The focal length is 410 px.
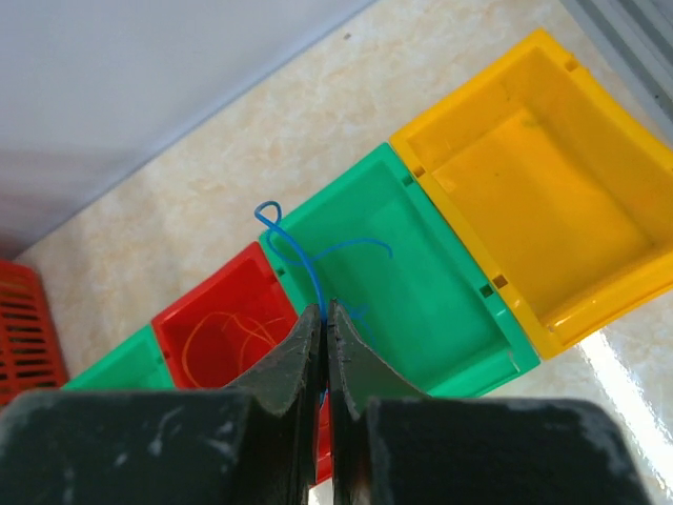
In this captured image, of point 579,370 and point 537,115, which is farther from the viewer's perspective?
point 537,115

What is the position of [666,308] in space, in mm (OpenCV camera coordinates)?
(226, 36, 280)

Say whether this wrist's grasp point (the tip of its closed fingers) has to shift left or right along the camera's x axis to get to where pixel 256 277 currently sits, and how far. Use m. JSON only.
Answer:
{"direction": "left", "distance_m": 0.064}

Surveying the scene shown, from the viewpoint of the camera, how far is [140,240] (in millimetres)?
470

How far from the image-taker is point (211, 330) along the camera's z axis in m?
0.384

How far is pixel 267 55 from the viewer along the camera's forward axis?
42.9cm

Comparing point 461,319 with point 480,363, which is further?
point 461,319

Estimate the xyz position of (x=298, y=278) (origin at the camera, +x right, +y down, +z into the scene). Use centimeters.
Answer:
(-2.8, 1.7, 30.7)

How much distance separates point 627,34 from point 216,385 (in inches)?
17.65

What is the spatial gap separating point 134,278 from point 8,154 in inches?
6.87

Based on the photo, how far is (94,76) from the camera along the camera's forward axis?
1.234 ft

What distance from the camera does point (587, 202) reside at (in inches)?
11.94

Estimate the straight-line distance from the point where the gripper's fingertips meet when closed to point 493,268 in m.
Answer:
0.141

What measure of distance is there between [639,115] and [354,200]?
0.737 ft

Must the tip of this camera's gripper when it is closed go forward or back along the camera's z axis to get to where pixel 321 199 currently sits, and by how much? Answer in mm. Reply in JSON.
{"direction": "forward", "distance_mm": 153}

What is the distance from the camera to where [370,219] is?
363 mm

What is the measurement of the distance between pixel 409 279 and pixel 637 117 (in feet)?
0.693

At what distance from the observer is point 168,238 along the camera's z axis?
45.4cm

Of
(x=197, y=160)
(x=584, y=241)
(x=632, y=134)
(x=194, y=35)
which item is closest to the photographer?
(x=632, y=134)

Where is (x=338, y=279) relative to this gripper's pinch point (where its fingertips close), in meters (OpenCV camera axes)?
(0.005, 0.001, 0.219)

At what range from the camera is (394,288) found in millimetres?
349

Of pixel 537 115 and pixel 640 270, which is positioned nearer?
pixel 640 270

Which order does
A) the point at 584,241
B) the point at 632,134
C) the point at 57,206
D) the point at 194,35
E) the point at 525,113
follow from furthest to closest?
the point at 57,206, the point at 194,35, the point at 525,113, the point at 584,241, the point at 632,134

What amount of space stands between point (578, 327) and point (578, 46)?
227mm

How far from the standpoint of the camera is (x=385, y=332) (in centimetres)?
34.6

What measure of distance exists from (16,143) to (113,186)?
10.9cm

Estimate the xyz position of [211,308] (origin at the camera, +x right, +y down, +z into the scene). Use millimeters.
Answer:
(-107, 45, 354)
